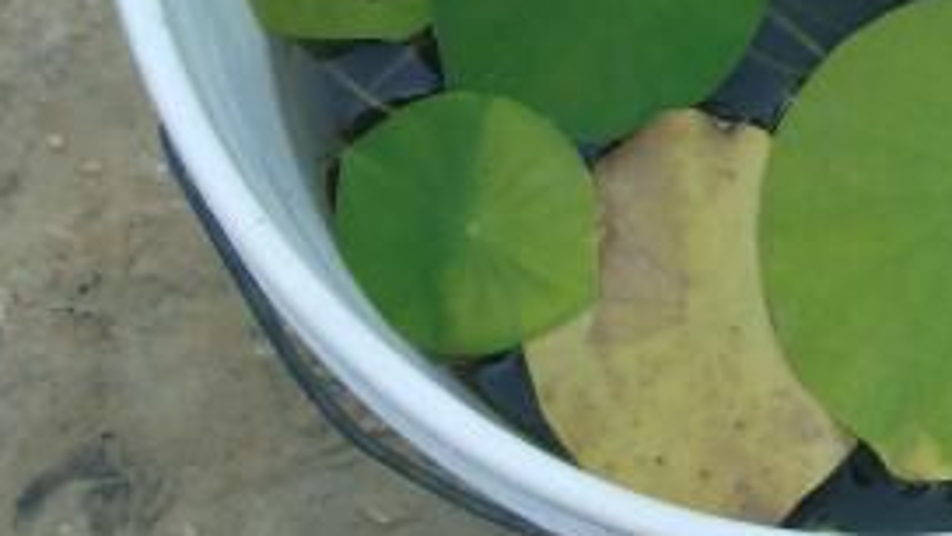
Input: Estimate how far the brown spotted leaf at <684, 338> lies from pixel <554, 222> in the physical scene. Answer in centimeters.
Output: 3.7 cm
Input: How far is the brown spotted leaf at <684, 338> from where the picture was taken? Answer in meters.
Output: 0.796 m
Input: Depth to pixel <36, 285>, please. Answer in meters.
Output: 0.855 m
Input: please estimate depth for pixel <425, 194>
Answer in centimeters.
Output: 79.7 cm
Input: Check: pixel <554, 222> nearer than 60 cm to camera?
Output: No
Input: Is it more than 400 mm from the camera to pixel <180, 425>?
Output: Yes
